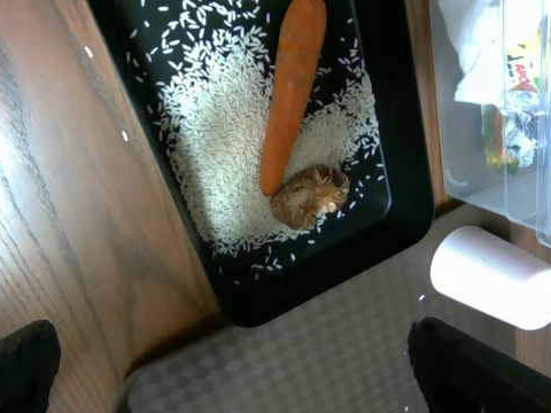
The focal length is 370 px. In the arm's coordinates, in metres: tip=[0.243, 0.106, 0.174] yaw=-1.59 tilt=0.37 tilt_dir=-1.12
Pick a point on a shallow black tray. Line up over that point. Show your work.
Shallow black tray: at (379, 228)
Where the gripper would land: (149, 183)
Error right in the image ≈ 0.195 m
Error up in the image ≈ -0.050 m
Image right, in the arm's axes = (cos(yaw), sin(yaw)) = (cos(-1.59), sin(-1.59)) = (-0.019, -1.000)
Image up, in the arm's axes = (-sin(yaw), cos(yaw)) = (1.000, -0.019)
Move = error right * image right + error up * image up = 0.195 * (-0.019, -1.000) + (-0.050) * (1.000, -0.019) = (-0.054, -0.194) m
Target = tip + move = (0.243, 0.106) + (-0.054, -0.194) = (0.189, -0.088) m
Length of the move = sqrt((-0.054)^2 + (-0.194)^2) = 0.201 m
Lined up before moving (within 0.02 m)? 0.201 >= 0.02, so no
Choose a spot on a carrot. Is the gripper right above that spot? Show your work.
Carrot: at (305, 18)
Where the gripper would land: (149, 183)
Error right in the image ≈ 0.099 m
Error up in the image ≈ 0.108 m
Image right, in the arm's axes = (cos(yaw), sin(yaw)) = (cos(-1.59), sin(-1.59)) = (-0.019, -1.000)
Image up, in the arm's axes = (-sin(yaw), cos(yaw)) = (1.000, -0.019)
Move = error right * image right + error up * image up = 0.099 * (-0.019, -1.000) + 0.108 * (1.000, -0.019) = (0.106, -0.101) m
Target = tip + move = (0.243, 0.106) + (0.106, -0.101) = (0.349, 0.005) m
Length of the move = sqrt(0.106^2 + (-0.101)^2) = 0.146 m
Lined up (within 0.02 m)? 0.146 >= 0.02, so no
